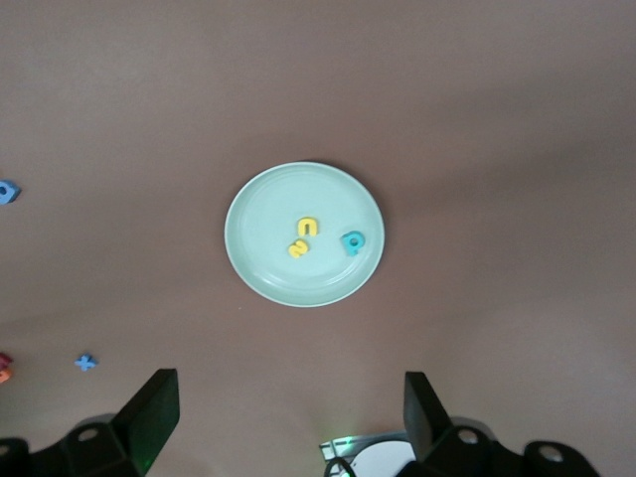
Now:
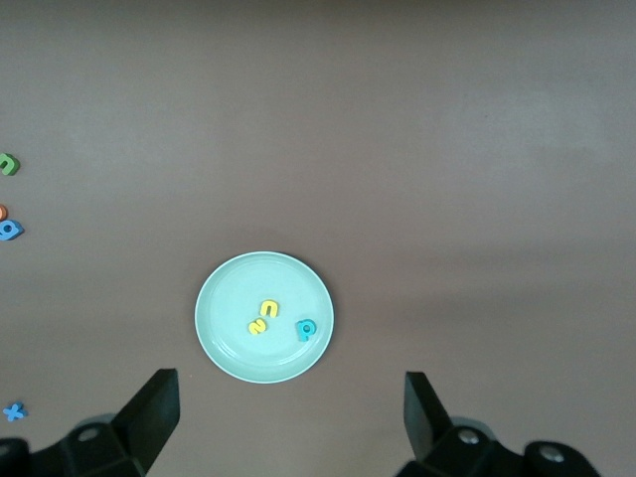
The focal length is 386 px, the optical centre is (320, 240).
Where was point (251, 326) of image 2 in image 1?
[291, 249]
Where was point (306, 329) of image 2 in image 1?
[353, 242]
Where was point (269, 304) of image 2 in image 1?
[307, 222]
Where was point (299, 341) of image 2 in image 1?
[348, 256]
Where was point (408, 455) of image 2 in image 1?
[483, 351]
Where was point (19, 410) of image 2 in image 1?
[89, 361]
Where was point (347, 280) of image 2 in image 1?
[392, 179]
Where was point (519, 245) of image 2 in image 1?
[616, 93]
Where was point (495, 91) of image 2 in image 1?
out of view
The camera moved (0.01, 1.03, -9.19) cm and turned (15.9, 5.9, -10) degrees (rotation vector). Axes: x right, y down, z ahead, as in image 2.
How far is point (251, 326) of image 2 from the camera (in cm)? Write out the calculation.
In image 1: (291, 249)
Lens distortion: small
With the camera's turn undone = (291, 249) rotated by (-15.9, -5.9, 10) degrees = (237, 351)
Shift in y = 351 − 326 = 25 px
Pixels from centre = 351 − 240 = 111 px
Depth = (focal length × move down − pixels from centre × move ahead) ÷ shift = (386 × 1.03 − 111 × (-9.19)) ÷ 25 = (397.58 − (-1020.09)) ÷ 25 = 1417.67 ÷ 25 = 56.7 cm
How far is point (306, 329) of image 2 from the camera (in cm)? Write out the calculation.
In image 1: (353, 242)
Lens distortion: small
With the camera's turn undone = (353, 242) rotated by (-15.9, -5.9, 10) degrees = (303, 354)
Shift in y = 354 − 329 = 25 px
Pixels from centre = 354 − 240 = 114 px
Depth = (focal length × move down − pixels from centre × move ahead) ÷ shift = (386 × 1.03 − 114 × (-9.19)) ÷ 25 = (397.58 − (-1047.66)) ÷ 25 = 1445.24 ÷ 25 = 57.8 cm
